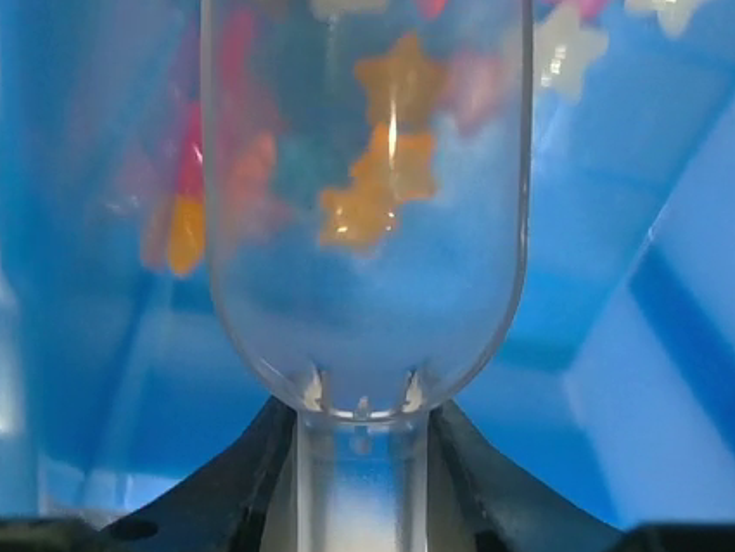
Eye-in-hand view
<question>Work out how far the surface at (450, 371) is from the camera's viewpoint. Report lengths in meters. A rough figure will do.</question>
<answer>0.12 m</answer>
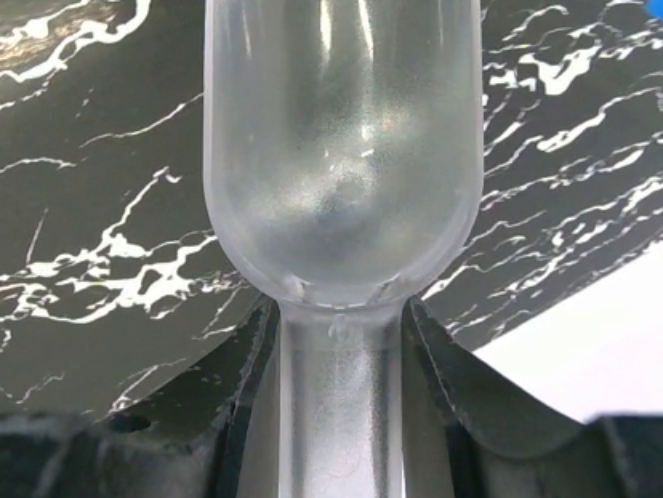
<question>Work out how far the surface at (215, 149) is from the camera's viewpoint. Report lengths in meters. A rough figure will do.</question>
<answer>0.13 m</answer>
